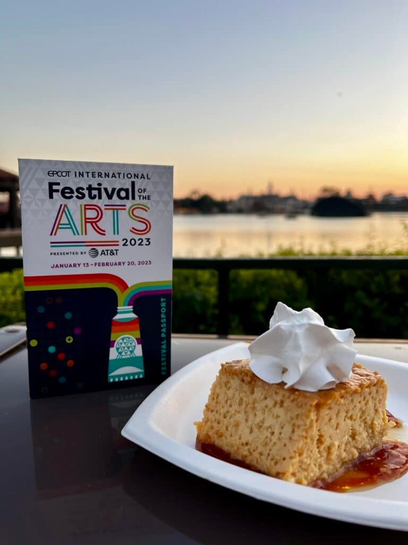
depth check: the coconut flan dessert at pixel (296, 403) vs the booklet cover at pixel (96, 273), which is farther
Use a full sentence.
Of the coconut flan dessert at pixel (296, 403) and the booklet cover at pixel (96, 273), the one farther from the camera is the booklet cover.
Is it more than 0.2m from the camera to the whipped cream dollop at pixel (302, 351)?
Yes.
